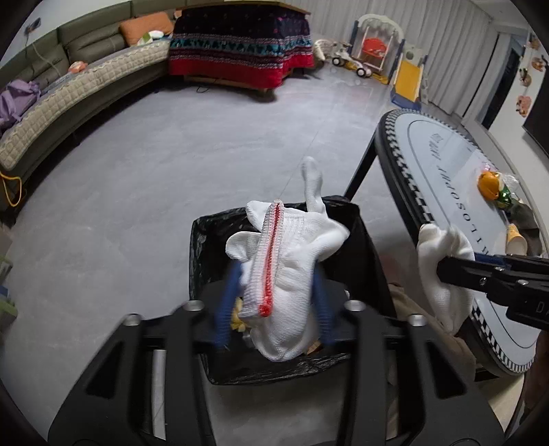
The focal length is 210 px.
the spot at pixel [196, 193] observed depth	72.2 cm
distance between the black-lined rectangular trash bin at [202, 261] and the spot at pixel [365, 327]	38.0 cm
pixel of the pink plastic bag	no pink plastic bag in this image
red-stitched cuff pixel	[269, 262]
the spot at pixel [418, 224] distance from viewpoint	21.6 cm
